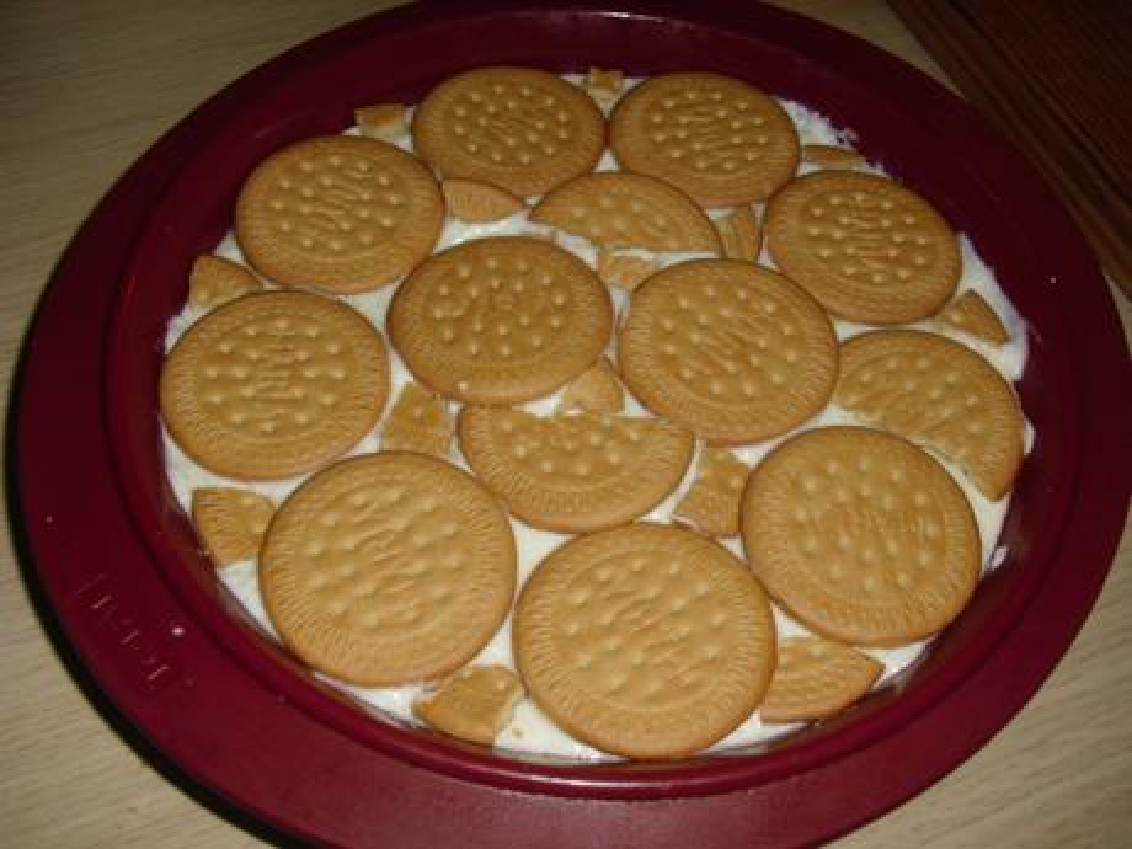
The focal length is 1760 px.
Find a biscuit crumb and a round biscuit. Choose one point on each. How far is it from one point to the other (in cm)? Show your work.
Biscuit crumb: pixel (473, 705), depth ≈ 42.9 cm
Round biscuit: pixel (645, 641), depth ≈ 43.5 cm
Gap in the image plane ≈ 4.5 cm
Depth gap = 43.5 - 42.9 = 0.6 cm
Total distance = sqrt(gap in the image plane^2 + depth gap^2) = sqrt(4.5^2 + 0.6^2) = 4.5 cm
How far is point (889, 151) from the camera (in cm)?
54.6
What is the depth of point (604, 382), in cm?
47.5
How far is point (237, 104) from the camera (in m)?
0.51
